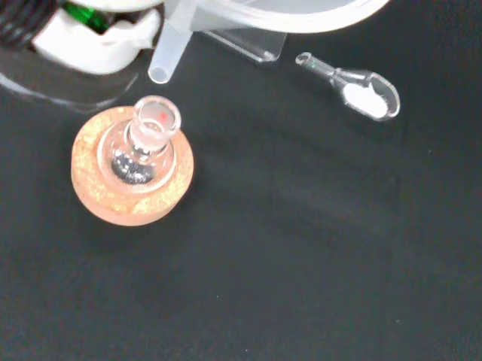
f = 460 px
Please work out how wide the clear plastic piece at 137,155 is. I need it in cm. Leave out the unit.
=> 4.7
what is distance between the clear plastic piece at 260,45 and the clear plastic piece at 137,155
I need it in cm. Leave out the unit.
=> 18.4
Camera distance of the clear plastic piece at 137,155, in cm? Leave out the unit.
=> 28.2
